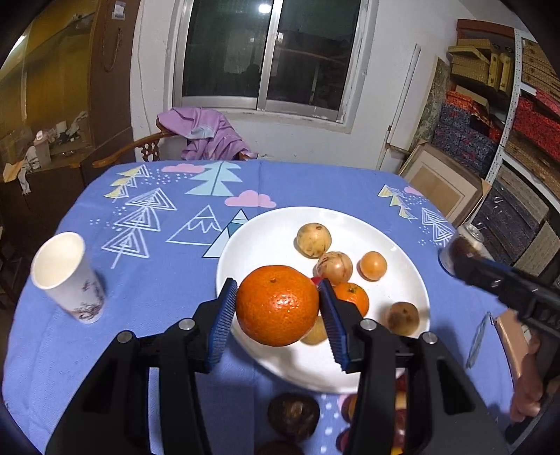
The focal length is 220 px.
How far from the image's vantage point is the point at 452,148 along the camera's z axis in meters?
1.02

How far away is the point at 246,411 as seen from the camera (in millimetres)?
136

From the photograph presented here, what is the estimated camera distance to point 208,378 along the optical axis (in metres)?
0.15

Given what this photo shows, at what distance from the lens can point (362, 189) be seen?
477 mm

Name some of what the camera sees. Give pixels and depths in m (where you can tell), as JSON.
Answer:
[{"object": "blue tablecloth", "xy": [147, 294], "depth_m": 0.206}, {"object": "white paper cup", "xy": [68, 277]}, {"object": "white oval plate", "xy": [266, 231], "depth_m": 0.283}, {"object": "purple cloth", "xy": [207, 135], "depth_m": 0.856}]

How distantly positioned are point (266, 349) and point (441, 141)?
1692 millimetres

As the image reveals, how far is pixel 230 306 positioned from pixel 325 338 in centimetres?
12.3

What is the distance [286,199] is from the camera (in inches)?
15.32

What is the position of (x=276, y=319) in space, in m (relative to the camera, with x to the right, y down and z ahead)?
(0.000, 0.043, 0.097)

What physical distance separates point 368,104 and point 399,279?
1.29 meters

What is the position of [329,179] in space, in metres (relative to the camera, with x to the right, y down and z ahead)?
(0.121, -0.119, 0.477)

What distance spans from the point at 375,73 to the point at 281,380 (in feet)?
4.96

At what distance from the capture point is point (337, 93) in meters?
1.18

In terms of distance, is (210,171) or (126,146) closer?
(210,171)

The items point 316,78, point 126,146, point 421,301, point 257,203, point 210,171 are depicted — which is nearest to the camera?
point 421,301

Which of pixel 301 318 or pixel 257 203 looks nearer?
pixel 301 318

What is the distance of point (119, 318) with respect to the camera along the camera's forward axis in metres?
0.17

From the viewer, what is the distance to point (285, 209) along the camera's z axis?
306 millimetres
